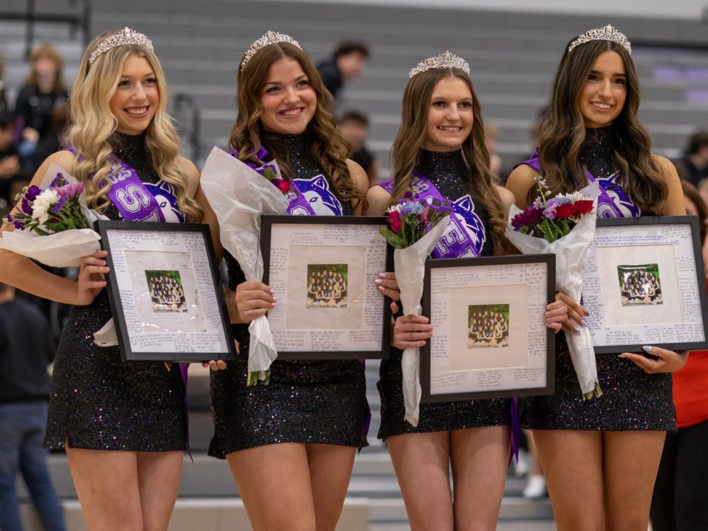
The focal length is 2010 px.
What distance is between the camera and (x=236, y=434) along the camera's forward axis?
5.62 metres

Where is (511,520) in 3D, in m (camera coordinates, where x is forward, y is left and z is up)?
(11.76, -0.92, -1.49)

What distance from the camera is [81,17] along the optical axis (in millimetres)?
21131

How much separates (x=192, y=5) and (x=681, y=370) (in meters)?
16.8

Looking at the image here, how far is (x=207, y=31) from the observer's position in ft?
74.0

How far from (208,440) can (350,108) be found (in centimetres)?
902

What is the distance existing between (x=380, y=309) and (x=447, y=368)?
10.6 inches

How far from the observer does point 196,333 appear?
5.49 metres

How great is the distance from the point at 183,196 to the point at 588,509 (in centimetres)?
146

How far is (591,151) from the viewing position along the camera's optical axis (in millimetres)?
6182

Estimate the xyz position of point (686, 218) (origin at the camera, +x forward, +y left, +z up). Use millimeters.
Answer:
(5958, -985, 140)

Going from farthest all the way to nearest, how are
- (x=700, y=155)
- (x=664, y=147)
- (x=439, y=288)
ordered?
(x=664, y=147), (x=700, y=155), (x=439, y=288)

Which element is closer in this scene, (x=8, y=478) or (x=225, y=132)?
(x=8, y=478)

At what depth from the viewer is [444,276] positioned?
18.3 ft

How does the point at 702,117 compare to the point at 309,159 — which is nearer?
the point at 309,159

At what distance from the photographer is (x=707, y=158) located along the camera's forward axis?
17109 millimetres

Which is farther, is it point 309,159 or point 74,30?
point 74,30

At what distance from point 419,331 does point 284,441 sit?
0.48 metres

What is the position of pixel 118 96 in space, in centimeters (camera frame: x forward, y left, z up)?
(566, 66, 47)

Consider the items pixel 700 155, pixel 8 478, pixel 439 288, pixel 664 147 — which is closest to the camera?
pixel 439 288

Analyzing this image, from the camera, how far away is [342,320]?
5670 mm

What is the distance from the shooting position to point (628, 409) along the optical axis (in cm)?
580

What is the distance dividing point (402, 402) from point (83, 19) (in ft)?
48.3
